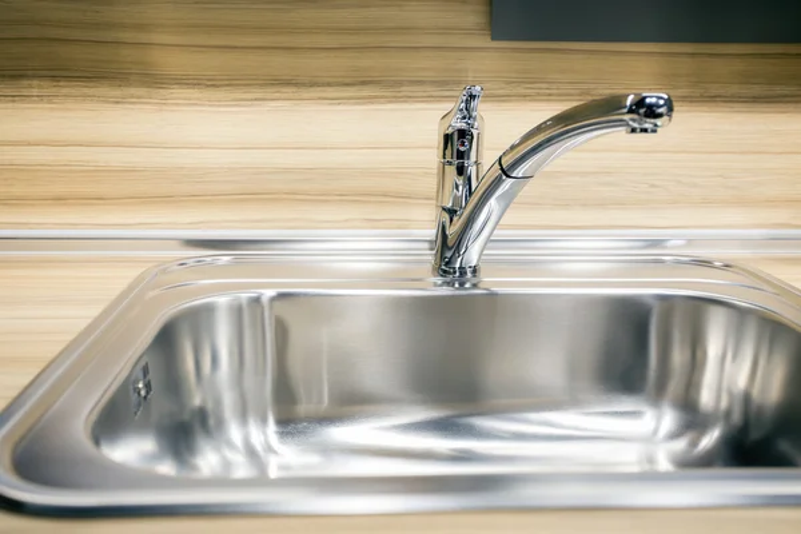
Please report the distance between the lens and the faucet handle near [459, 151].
110.2 cm.
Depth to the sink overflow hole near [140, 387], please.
95.7 cm.
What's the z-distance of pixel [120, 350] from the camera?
94.5 cm.
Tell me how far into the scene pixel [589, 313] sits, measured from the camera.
111.9 cm.
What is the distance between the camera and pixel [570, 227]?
125.3 cm.
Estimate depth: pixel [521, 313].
111.7 cm.
